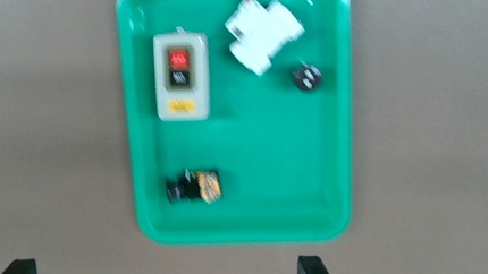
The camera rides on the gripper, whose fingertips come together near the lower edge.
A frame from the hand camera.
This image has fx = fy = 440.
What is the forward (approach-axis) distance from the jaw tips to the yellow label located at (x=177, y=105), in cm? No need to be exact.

34 centimetres.

